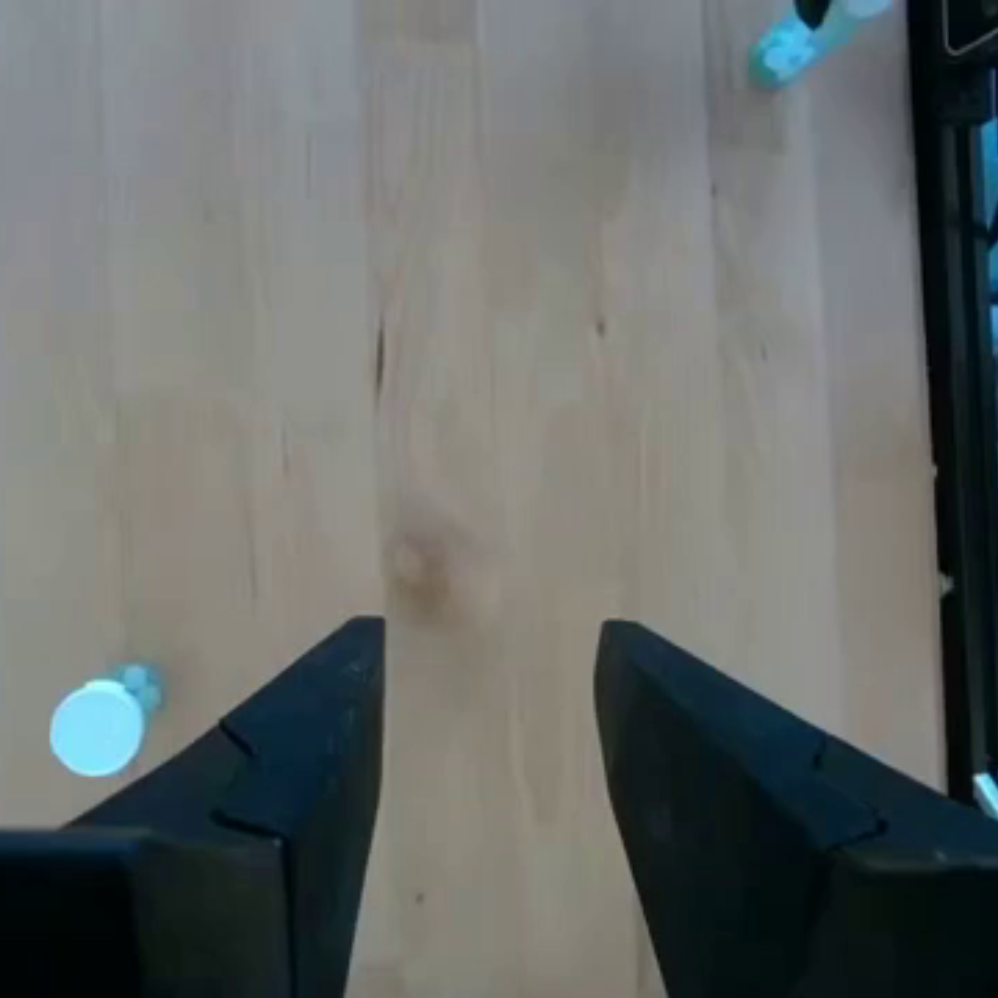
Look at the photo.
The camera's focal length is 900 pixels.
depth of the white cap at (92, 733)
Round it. About 27 centimetres
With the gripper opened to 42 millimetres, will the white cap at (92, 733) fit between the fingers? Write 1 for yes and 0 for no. 1
